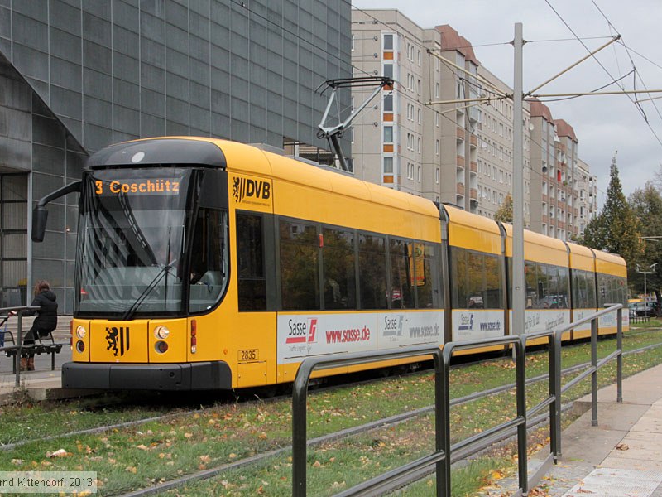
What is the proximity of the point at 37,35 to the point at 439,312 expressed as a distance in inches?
864

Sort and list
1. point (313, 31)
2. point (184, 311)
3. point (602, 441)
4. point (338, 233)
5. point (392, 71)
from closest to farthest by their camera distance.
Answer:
point (602, 441) → point (184, 311) → point (338, 233) → point (313, 31) → point (392, 71)

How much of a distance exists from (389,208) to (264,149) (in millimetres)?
3859

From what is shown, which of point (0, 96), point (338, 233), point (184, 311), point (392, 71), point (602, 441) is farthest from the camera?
point (392, 71)

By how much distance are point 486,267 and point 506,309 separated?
72.7 inches

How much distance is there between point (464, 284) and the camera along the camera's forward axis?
20225 mm

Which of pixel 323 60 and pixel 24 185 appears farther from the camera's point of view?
pixel 323 60

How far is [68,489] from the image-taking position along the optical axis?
6.36 meters

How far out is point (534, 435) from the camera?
311 inches

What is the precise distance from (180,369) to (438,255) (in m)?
8.86

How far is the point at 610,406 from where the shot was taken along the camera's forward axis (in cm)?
1132

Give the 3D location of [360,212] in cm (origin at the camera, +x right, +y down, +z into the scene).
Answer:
(46, -56, 1505)

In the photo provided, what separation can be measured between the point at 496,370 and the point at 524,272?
55.7 feet

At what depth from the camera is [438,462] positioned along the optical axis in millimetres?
5119

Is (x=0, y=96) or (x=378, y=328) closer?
(x=378, y=328)

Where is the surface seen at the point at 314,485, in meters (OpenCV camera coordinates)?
(-0.06, 0.92, 3.76)

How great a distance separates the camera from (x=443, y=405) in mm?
5185

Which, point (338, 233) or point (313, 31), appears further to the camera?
point (313, 31)

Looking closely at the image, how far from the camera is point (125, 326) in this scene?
11094 mm

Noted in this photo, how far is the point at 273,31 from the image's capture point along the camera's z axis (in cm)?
4738

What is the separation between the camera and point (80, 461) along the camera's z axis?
750 centimetres

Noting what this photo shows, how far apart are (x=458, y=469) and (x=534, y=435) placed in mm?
2216

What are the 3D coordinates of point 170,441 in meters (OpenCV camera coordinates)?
(-1.45, 1.73, 8.70)
